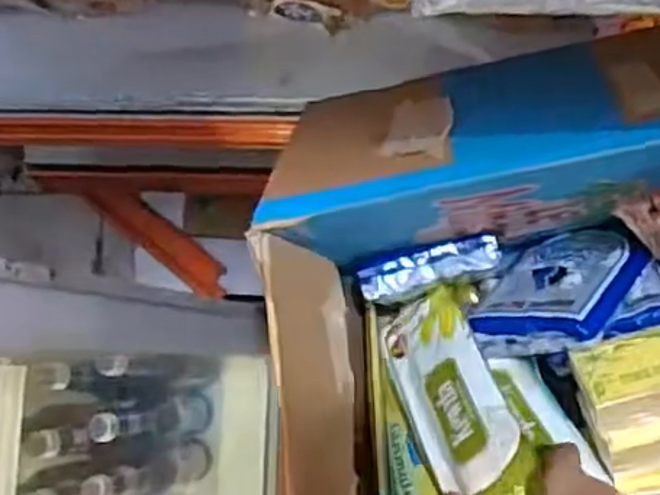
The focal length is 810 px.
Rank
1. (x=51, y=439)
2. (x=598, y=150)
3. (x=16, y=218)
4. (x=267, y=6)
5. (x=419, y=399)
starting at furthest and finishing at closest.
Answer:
(x=16, y=218)
(x=51, y=439)
(x=419, y=399)
(x=267, y=6)
(x=598, y=150)

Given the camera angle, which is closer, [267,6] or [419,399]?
[267,6]

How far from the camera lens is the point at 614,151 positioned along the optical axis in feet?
1.500

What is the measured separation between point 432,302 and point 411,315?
0.030 metres

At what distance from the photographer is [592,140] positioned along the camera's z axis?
0.461 metres

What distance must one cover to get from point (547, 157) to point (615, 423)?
0.706 feet

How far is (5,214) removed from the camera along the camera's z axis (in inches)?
57.53

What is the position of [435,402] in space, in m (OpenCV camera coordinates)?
(0.085, 0.122, 0.632)

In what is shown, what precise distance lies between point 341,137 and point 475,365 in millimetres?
221

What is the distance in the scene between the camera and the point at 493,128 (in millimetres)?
476

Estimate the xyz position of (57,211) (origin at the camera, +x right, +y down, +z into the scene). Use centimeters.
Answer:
(-45.3, -6.0, 145.1)

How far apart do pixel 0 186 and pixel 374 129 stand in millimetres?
1106

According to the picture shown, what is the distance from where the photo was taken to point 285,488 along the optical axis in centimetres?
44.9

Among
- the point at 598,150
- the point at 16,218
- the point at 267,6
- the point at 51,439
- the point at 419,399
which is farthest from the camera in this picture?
the point at 16,218

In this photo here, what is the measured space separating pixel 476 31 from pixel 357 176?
22.1 centimetres

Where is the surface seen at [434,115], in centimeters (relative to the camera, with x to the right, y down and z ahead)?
(6.6, -8.1, 49.9)

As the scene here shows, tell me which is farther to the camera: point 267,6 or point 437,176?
point 267,6

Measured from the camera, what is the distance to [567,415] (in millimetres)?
617

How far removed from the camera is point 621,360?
57.1cm

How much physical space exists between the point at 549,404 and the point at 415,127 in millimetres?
264

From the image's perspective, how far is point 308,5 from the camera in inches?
22.28

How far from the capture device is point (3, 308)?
0.569 meters
